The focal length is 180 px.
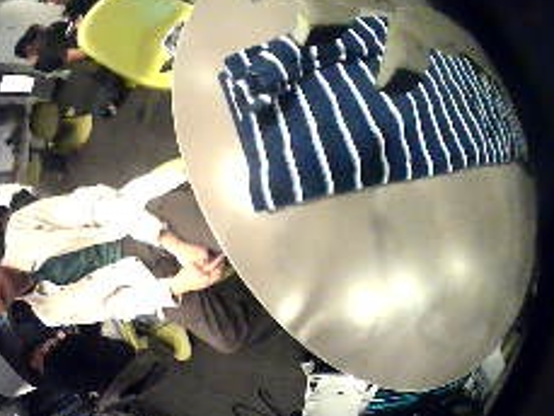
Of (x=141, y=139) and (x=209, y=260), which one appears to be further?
(x=141, y=139)

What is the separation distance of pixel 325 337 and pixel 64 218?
68.3cm

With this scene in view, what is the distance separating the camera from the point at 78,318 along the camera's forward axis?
0.913 ft

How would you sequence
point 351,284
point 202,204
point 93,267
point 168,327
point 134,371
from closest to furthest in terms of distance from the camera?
point 351,284 < point 202,204 < point 93,267 < point 134,371 < point 168,327

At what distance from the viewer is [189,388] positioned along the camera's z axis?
109.6 centimetres

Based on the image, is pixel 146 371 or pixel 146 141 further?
pixel 146 141

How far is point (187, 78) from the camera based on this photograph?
0.216 meters

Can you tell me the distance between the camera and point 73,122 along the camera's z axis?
117.1 centimetres

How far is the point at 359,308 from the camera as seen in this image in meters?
0.183

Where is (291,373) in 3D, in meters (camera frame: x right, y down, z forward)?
(0.189, 1.113, 0.967)

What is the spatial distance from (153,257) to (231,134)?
50.2 centimetres

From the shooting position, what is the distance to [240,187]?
0.678 feet

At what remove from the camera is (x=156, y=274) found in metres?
0.465

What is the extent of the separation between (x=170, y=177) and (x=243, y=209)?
0.439m

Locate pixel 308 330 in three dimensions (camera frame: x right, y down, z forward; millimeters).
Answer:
(46, 143, 194)

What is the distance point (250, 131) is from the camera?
0.187 m

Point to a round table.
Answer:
(388, 274)

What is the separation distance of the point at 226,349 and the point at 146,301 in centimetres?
30.4
